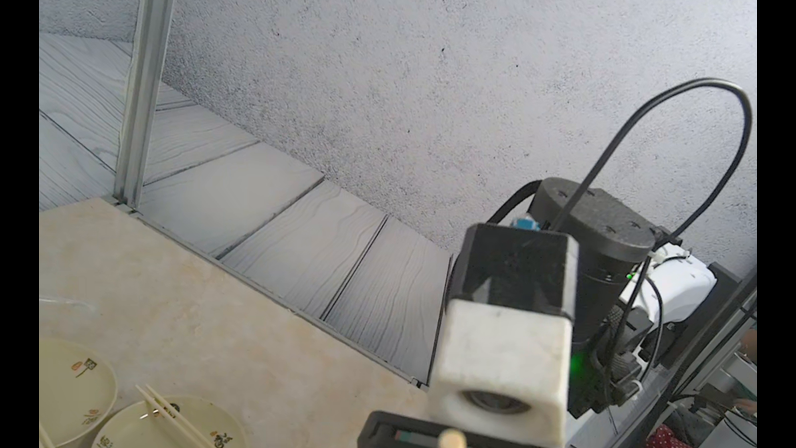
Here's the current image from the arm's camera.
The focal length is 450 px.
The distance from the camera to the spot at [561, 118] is 0.651 meters.
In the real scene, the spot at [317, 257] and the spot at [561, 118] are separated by 0.459 meters, point to point.
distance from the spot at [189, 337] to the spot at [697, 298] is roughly 0.630 meters
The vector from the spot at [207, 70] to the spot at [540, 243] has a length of 0.807 meters.
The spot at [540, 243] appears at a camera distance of 0.109 meters.
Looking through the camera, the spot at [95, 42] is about 0.717 meters away.
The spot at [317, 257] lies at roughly 0.812 meters from the camera.
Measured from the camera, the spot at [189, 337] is 0.646 meters away.
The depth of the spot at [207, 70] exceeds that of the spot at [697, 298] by 0.414 meters.
